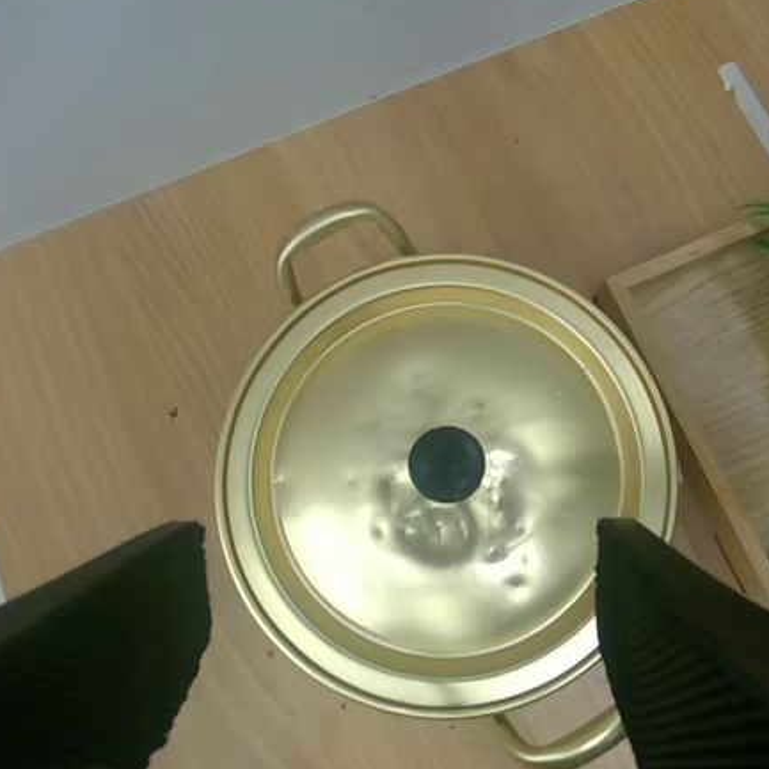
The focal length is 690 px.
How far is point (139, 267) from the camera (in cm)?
35.1
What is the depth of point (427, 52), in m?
0.360
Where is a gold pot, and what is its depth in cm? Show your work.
Pixel: (439, 423)
Endpoints: (369, 704), (538, 275)
Apparent size = √((538 − 369)² + (704 − 275)²) = 461 px
True size ≈ 17.0 cm
Distance from the camera = focal length × true size / apparent size = 690 × 17.0 / 461 = 25.4 cm
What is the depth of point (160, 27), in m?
0.271
